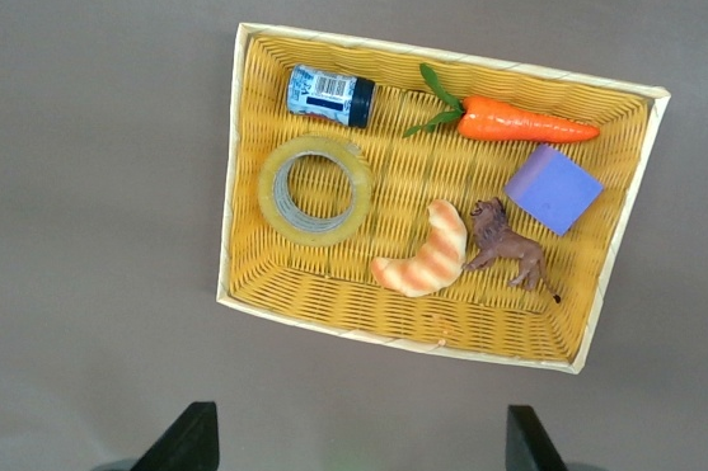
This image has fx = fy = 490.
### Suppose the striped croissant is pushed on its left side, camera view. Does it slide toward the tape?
no

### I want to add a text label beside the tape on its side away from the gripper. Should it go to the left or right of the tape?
left

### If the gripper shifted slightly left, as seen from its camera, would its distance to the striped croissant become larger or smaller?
larger

